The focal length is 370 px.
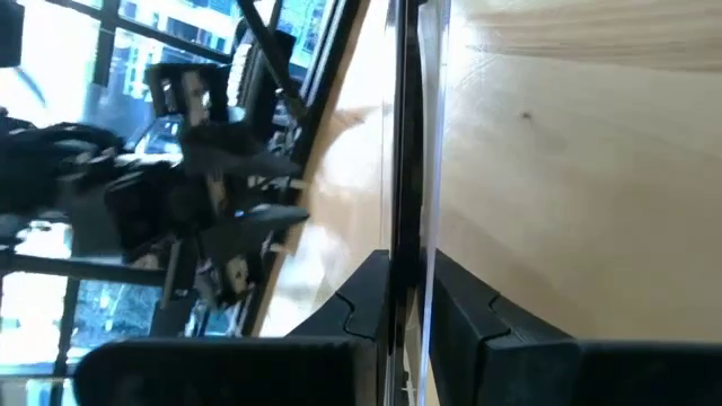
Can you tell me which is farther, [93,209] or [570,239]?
[93,209]

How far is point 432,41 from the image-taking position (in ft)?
0.261

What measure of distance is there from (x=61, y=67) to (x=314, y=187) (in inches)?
121.84

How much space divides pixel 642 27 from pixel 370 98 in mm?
256

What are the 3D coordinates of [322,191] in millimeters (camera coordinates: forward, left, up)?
(448, 52, 19)

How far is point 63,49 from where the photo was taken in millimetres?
2542

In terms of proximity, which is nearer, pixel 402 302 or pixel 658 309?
pixel 402 302

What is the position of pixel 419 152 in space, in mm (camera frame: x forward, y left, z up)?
(86, -13, 13)

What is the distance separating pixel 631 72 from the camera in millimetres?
145

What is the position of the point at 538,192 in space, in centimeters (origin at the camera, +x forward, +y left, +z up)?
(17.3, -8.3, 0.7)

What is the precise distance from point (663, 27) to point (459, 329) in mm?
148

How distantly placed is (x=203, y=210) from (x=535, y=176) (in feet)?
0.737

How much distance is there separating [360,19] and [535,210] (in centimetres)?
37.2

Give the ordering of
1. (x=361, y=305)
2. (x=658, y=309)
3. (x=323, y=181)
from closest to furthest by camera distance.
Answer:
(x=361, y=305) → (x=658, y=309) → (x=323, y=181)

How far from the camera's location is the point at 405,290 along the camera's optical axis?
0.092 metres

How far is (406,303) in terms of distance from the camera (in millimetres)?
92

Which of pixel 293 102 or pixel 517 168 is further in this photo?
pixel 293 102

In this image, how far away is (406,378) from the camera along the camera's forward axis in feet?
0.309

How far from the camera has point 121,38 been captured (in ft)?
8.696

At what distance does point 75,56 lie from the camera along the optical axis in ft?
8.438

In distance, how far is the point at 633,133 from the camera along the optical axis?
0.458 ft

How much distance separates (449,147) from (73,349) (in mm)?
4328

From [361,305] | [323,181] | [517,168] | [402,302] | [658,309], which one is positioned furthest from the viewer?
[323,181]
